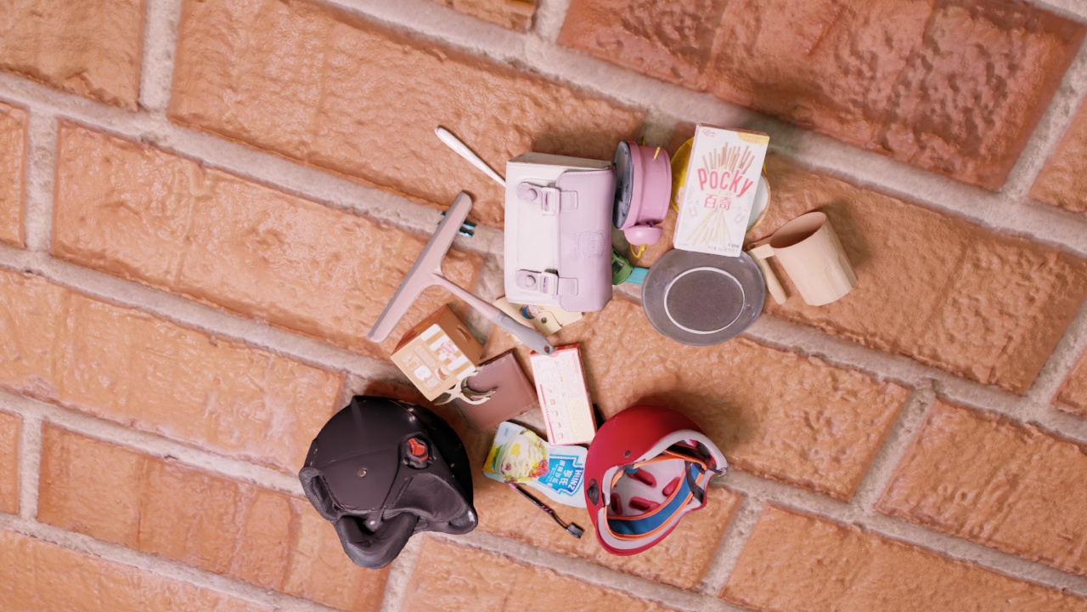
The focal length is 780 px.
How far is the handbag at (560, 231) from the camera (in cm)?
105.1
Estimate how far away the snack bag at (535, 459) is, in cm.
126.8
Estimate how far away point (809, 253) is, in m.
1.05
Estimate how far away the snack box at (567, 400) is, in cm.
120.6
